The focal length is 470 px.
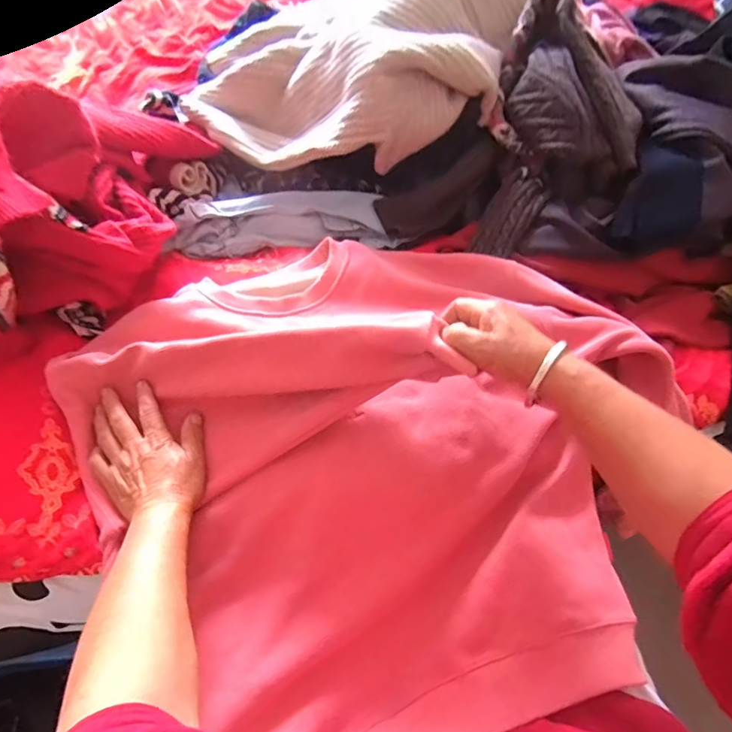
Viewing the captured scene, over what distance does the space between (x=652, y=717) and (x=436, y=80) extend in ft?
2.377

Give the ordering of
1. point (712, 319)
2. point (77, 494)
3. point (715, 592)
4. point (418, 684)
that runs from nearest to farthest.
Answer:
point (715, 592) < point (418, 684) < point (77, 494) < point (712, 319)

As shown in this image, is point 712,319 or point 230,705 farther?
point 712,319

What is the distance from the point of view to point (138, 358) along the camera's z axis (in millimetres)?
478

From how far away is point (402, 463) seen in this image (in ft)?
1.574

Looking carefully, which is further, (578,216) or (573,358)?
(578,216)

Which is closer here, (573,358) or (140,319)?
(573,358)

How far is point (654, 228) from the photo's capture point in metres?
0.603

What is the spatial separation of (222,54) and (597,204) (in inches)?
23.21

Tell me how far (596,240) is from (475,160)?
0.196 metres

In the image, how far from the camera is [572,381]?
0.381 meters

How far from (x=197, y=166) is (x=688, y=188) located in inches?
25.30

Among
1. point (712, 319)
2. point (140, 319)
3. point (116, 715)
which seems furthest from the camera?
point (712, 319)

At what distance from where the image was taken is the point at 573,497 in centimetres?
49.4

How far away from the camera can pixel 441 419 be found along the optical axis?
0.502m

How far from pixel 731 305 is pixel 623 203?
185mm

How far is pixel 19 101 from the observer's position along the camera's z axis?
1.594ft

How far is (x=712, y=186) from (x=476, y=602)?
0.562 m

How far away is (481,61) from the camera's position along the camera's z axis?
0.638 metres

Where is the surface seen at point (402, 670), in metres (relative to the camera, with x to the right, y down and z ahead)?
(0.035, 0.295, 0.410)

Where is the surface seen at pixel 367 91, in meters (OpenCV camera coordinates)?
(0.001, -0.316, 0.608)

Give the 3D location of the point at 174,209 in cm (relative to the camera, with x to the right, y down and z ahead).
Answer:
(-26.8, -21.0, 69.0)

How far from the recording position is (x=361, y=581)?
0.443 metres
